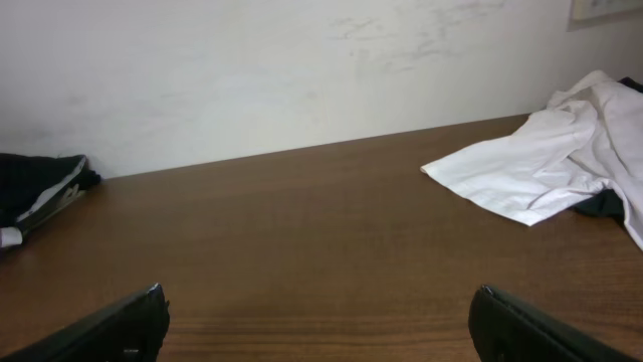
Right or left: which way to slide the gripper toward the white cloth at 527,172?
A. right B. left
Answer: A. right
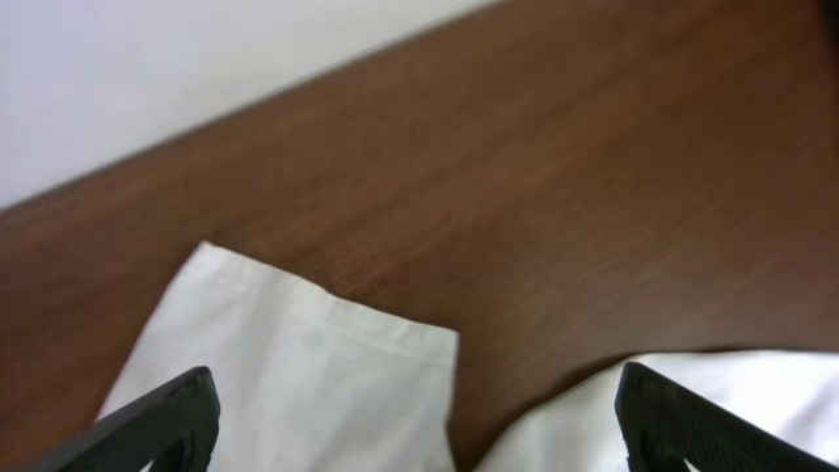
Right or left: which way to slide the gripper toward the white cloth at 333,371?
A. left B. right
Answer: A. left
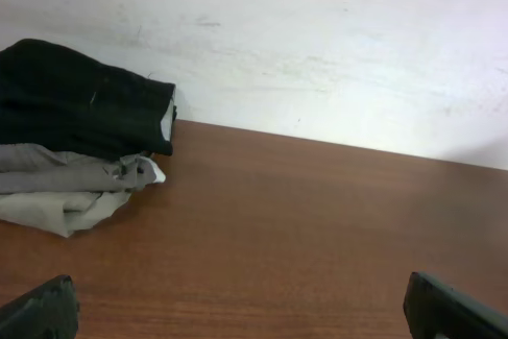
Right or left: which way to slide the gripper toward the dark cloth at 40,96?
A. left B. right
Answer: A. left
